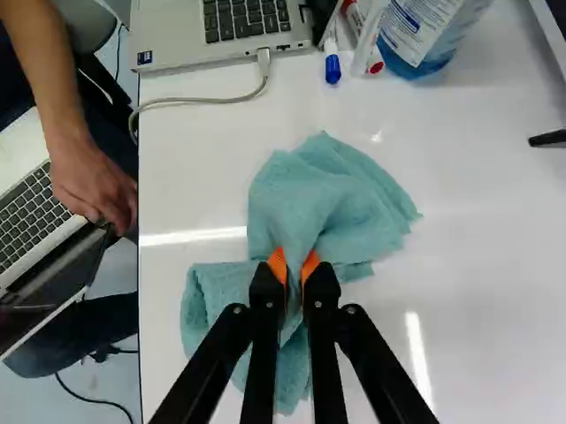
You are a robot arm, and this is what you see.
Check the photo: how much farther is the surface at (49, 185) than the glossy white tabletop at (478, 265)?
0.15 meters

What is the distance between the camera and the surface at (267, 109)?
0.24 meters

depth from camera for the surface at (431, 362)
0.20 meters

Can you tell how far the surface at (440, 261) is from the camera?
0.21 meters

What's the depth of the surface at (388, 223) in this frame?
0.20 meters

